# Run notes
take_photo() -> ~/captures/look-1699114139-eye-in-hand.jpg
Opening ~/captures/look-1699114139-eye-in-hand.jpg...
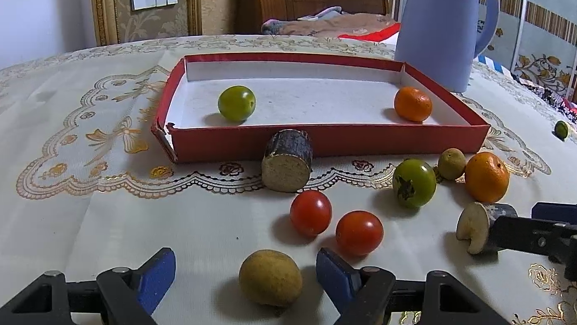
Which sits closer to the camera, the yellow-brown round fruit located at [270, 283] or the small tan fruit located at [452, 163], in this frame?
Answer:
The yellow-brown round fruit.
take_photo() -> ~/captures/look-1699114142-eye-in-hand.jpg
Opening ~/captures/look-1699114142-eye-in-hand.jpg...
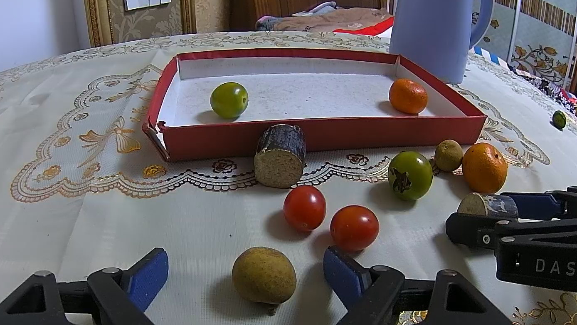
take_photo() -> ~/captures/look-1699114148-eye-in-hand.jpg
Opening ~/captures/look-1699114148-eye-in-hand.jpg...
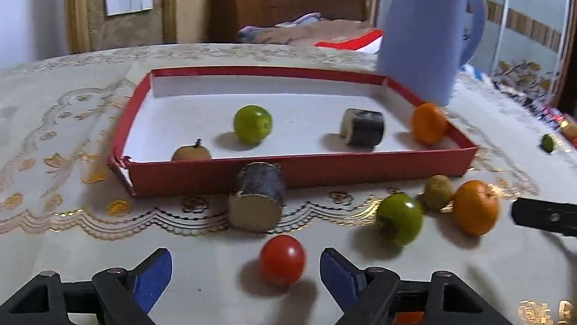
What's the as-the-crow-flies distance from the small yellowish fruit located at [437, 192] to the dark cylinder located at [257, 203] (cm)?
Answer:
~14.8 centimetres.
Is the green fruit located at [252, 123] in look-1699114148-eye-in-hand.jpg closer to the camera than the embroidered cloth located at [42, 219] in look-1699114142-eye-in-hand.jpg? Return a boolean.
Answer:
False
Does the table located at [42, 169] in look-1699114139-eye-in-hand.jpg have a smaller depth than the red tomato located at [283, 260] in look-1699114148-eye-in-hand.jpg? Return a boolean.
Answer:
False
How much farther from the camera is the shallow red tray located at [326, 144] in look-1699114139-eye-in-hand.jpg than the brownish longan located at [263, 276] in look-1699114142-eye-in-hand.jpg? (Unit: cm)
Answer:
10.6 centimetres.
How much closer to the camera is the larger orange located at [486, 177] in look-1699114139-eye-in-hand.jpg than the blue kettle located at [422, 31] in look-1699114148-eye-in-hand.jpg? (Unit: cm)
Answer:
19.6 centimetres.
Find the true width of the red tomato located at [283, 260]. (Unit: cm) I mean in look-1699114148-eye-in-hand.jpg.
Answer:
~2.5 centimetres.
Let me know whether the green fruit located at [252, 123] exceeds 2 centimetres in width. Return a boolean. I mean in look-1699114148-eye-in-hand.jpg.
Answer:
True
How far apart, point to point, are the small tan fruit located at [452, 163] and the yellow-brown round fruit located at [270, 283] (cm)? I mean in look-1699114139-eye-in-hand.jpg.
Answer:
~19.5 centimetres.
